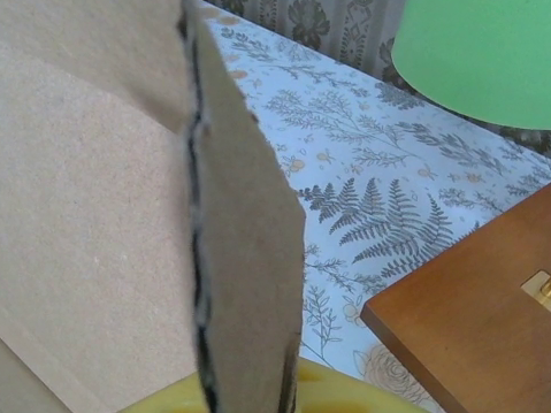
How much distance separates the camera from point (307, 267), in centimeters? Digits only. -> 32.0
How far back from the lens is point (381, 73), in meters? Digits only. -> 0.519
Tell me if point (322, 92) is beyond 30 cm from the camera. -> yes
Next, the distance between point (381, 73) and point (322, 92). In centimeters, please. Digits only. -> 8.6
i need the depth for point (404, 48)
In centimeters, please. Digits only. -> 17.2
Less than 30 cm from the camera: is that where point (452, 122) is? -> no
